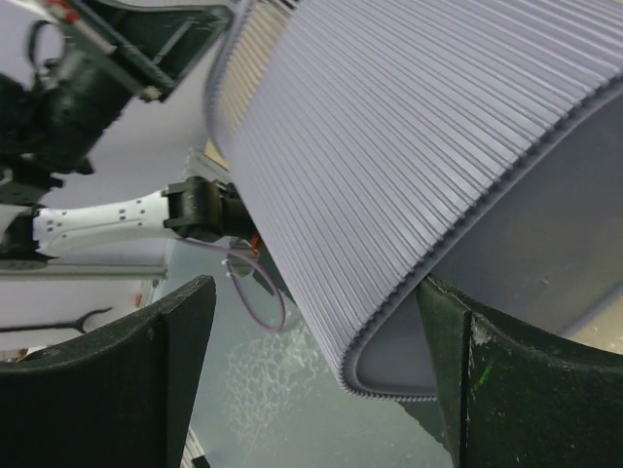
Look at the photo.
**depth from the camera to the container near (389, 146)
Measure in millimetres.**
152 mm

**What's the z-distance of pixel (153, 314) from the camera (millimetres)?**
99 mm

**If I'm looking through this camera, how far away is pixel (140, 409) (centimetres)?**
8.6 cm

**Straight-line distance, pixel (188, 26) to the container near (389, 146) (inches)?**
9.7 in

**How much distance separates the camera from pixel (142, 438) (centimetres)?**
8.7 cm

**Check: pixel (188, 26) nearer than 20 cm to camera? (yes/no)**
No

